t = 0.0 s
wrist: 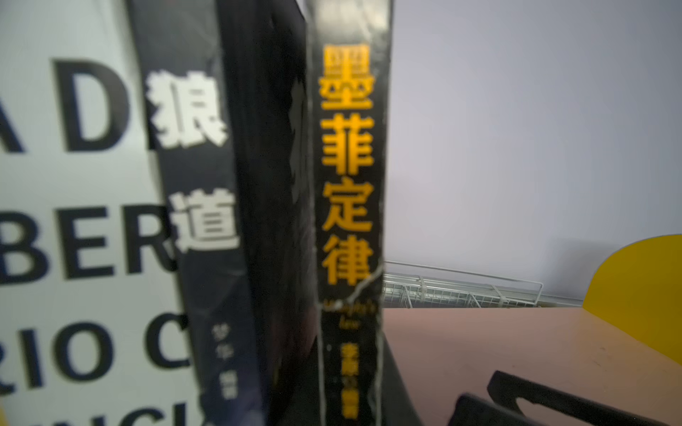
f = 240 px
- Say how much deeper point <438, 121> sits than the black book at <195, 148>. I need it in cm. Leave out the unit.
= 32.2
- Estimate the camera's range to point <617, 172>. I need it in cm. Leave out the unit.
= 36.8
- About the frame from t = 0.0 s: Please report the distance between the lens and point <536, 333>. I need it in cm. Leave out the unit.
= 28.3
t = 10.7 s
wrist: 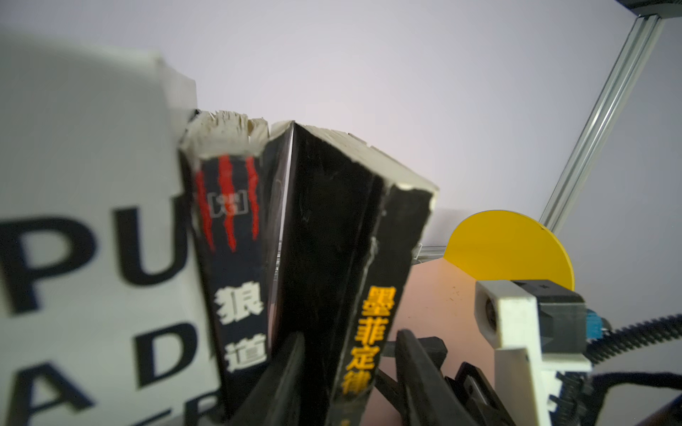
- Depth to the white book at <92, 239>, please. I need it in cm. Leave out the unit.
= 4.3
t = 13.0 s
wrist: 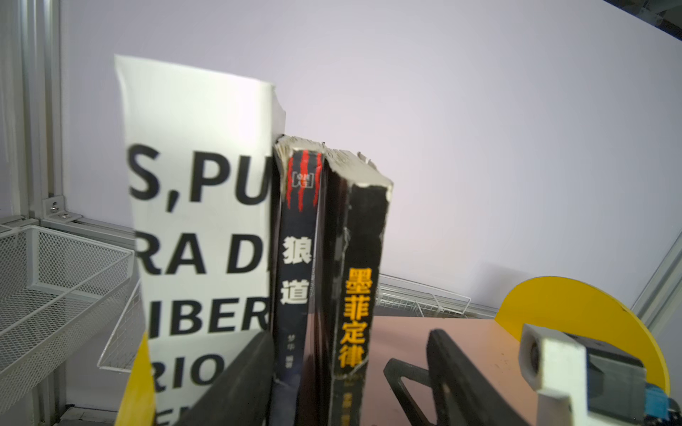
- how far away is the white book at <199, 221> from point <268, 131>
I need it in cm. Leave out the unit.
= 3.2
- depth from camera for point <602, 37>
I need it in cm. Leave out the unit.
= 39.4
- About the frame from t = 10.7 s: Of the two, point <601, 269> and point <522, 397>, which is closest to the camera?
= point <522, 397>
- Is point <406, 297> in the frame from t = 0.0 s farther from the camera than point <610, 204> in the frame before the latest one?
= No.
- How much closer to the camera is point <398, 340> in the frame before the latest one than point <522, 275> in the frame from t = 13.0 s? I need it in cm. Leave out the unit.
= 42.4
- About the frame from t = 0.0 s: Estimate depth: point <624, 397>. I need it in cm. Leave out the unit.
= 21.0
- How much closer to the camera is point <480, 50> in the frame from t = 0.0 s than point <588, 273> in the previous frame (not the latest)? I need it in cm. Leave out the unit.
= 25.9
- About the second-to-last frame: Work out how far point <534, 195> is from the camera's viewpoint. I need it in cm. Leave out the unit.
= 63.7
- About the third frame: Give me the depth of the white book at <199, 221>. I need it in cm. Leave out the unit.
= 7.0
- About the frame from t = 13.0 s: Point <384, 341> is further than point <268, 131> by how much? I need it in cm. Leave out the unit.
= 25.2
